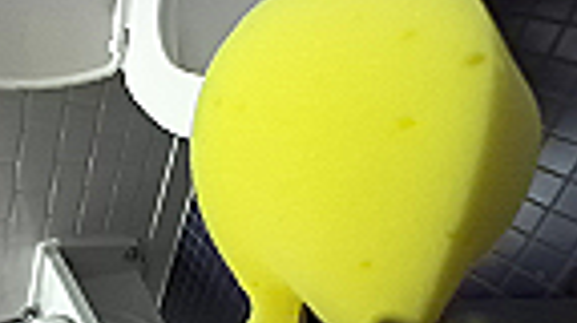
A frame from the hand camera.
[request] More than 60 centimetres between the camera and the spot at pixel x=98, y=228? Return JSON.
[reply] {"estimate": true}
[request] How far away does the spot at pixel x=18, y=78 sit from the point where this was shot, in centimeters? Return JSON.
[reply] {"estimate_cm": 48.5}
[request] Give me the range from the camera to the spot at pixel x=38, y=86. Answer in centimeters. Return JSON.
[reply] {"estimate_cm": 50.1}
[request] What's the camera's distance to the spot at pixel x=10, y=42, in centimeters? Return JSON.
[reply] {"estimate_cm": 47.3}
[request] Depth reading at the spot at pixel x=6, y=260, in centimeters? Return JSON.
[reply] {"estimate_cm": 86.8}
[request] Estimate depth: the spot at pixel x=114, y=312. Answer in centimeters. Return JSON.
[reply] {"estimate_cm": 98.8}
[request] I'd like the distance from the camera to the spot at pixel x=2, y=90. Answer in centimeters. Return JSON.
[reply] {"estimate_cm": 71.0}
